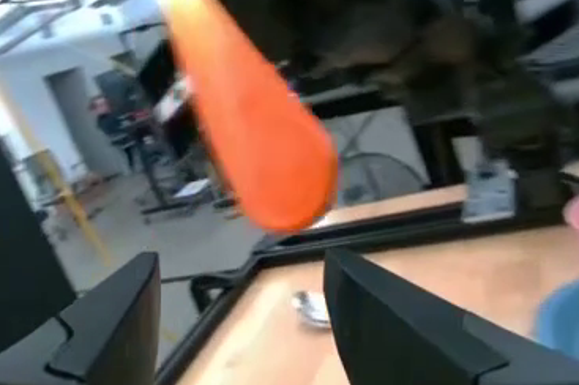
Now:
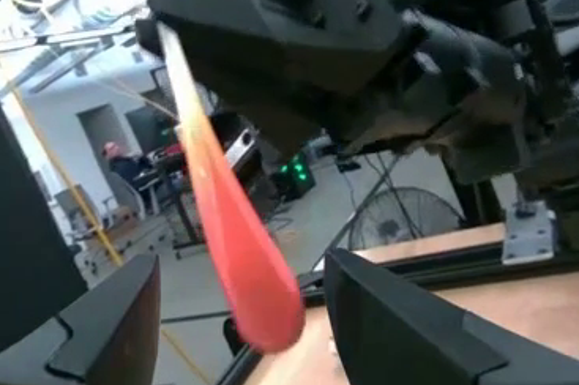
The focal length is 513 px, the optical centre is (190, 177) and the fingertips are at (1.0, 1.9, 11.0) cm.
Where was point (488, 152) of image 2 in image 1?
[439, 93]
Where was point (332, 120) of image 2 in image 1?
[305, 30]
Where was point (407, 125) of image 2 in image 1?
[373, 50]
